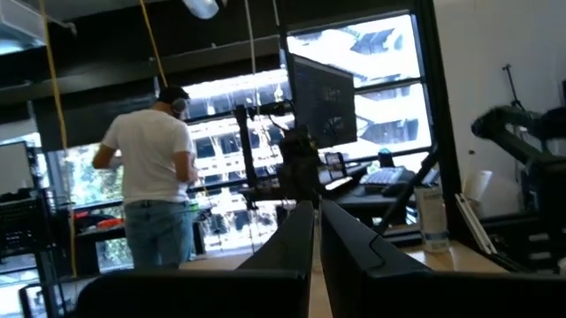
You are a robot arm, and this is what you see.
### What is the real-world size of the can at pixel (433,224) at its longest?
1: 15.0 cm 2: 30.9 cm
1

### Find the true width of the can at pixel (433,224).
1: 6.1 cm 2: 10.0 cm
1

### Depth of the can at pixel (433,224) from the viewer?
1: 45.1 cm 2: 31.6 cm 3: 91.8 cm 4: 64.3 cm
4

